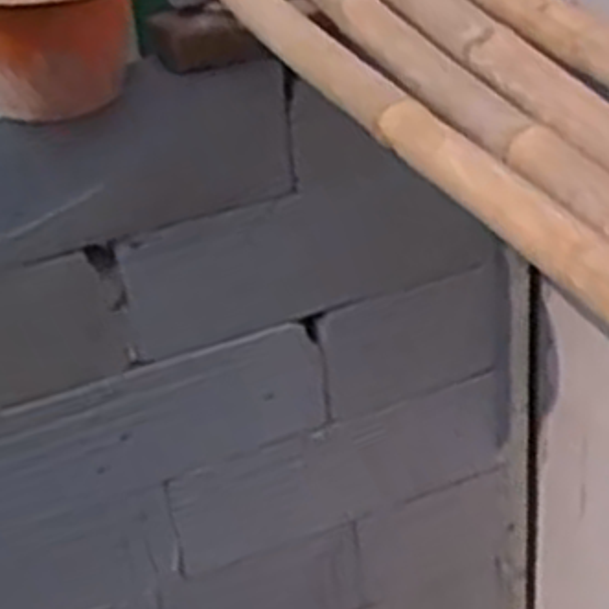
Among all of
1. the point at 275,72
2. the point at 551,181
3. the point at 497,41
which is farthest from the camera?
the point at 275,72

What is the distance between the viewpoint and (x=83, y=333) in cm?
203.0

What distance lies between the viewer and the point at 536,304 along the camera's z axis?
2.352 m

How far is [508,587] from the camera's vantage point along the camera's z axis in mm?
2741

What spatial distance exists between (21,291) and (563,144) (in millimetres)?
921

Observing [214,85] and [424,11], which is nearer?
[424,11]

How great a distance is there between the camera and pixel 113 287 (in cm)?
201.6

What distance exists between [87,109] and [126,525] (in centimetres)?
69.9

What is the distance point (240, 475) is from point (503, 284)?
530 millimetres

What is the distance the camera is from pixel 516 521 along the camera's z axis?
2645 millimetres

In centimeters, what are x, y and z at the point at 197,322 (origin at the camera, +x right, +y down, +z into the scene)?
(-15.6, 2.7, 207.8)

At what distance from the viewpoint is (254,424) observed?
2.217m

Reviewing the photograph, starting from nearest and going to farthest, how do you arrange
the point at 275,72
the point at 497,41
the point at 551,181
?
the point at 551,181
the point at 497,41
the point at 275,72

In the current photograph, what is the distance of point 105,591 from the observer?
231.5 cm

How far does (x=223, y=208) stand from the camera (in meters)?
2.013

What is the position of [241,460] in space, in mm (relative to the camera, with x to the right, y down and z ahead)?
(-99, 251, 2262)

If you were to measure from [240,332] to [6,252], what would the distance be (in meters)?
0.372

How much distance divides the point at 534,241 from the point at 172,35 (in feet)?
2.777

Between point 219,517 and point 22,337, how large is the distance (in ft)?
1.720

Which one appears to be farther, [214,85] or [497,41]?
[214,85]

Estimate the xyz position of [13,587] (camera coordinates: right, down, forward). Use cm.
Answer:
(-44.8, 43.8, 220.3)

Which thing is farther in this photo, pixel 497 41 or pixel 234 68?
pixel 234 68

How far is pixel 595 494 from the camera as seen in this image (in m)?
2.291
